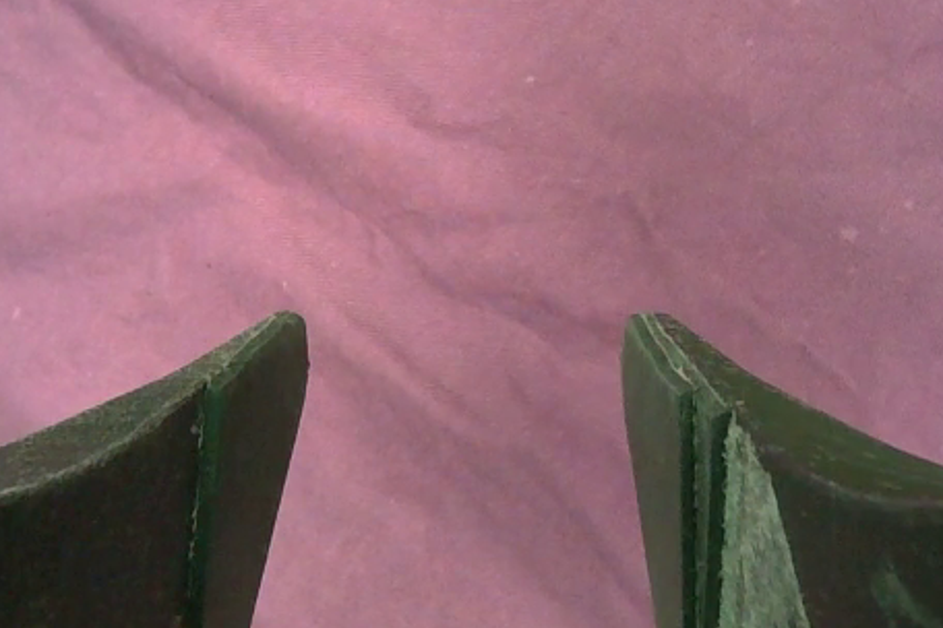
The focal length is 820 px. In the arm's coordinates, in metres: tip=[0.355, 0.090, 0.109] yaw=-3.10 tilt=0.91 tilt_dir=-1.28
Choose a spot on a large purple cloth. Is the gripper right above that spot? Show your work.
Large purple cloth: pixel (466, 50)
Going straight down, the gripper lands at: (564, 291)
Error right in the picture ≈ -0.029 m
Error up in the picture ≈ 0.070 m
Picture right, in the arm's axes = (cos(yaw), sin(yaw)) = (cos(-3.10), sin(-3.10)) = (-0.999, -0.042)
Picture up, in the arm's axes = (-sin(yaw), cos(yaw)) = (0.042, -0.999)
Move = error right × picture right + error up × picture up = -0.029 × (-0.999, -0.042) + 0.070 × (0.042, -0.999) = (0.032, -0.069) m
Target = tip + move = (0.355, 0.090) + (0.032, -0.069) = (0.387, 0.021) m
Distance to move = √(0.032² + (-0.069)²) = 0.076 m
Lined up (within 0.02 m)? 0.076 ≥ 0.02, so no
